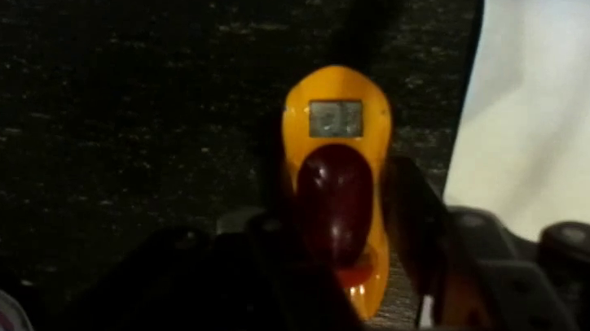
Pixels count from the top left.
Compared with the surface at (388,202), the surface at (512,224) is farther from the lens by 3.2 centimeters.
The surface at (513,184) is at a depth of 20.1 centimeters.
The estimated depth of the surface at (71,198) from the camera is 19.9 centimeters.
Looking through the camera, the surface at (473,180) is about 20.0 centimeters away.
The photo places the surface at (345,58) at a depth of 19.0 centimeters.
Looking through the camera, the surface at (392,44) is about 18.9 centimeters away.
